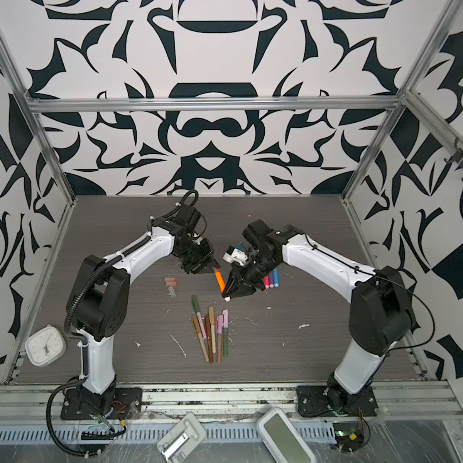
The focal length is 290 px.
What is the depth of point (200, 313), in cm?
90.3
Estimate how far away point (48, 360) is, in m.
0.794
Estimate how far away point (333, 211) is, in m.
1.214
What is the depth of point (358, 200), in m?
1.235
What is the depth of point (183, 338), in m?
0.861
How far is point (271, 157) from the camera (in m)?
1.147
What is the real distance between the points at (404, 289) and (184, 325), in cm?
59.0
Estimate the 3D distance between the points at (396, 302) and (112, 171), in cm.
102.5
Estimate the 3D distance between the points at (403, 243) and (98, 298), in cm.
94.9
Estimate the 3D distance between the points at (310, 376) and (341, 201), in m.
0.740
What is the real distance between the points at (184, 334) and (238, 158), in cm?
67.5
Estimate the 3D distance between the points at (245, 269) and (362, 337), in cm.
30.7
